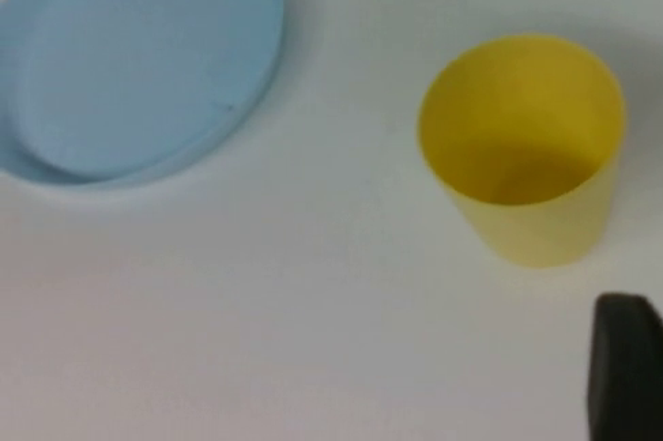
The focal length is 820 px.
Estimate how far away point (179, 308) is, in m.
0.395
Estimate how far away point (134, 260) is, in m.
0.412
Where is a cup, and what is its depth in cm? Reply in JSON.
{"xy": [522, 121], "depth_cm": 36.7}
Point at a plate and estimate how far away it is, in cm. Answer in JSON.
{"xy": [140, 38], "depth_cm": 48.2}
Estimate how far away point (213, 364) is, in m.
0.379
